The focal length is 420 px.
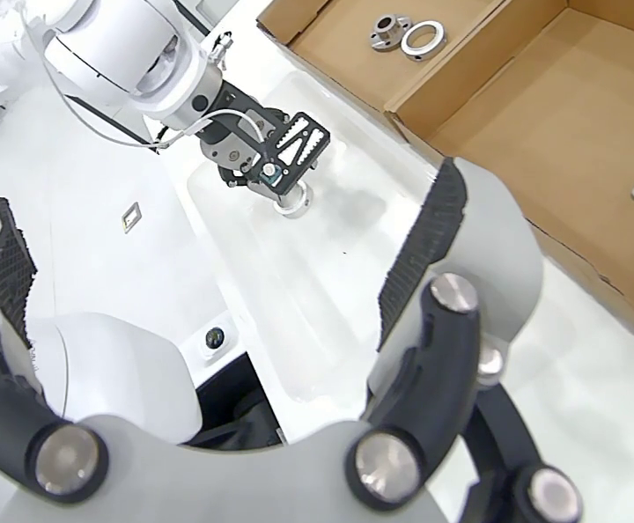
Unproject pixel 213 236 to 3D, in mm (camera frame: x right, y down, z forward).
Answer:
(-150, -31, 583)

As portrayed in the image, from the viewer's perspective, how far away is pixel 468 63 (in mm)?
415

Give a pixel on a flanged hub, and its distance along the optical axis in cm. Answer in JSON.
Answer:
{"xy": [380, 34], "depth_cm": 51.8}

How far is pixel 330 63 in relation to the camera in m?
0.567

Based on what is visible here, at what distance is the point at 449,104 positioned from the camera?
0.440 meters

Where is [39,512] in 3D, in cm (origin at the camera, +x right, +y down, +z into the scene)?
(-3.4, 3.1, 5.2)

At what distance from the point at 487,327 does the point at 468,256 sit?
0.014 metres

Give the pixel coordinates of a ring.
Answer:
(423, 38)

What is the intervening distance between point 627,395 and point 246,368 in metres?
0.693

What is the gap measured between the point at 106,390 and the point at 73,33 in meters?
0.362

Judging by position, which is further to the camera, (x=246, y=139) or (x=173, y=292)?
(x=173, y=292)

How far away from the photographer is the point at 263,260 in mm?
528

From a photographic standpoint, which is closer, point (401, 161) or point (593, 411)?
point (593, 411)

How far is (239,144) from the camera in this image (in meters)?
0.397

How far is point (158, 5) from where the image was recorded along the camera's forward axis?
0.914ft

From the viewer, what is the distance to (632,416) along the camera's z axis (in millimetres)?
330

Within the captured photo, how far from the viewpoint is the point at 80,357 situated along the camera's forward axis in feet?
1.482

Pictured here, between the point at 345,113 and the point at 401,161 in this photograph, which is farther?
the point at 345,113

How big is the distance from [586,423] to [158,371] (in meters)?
0.434
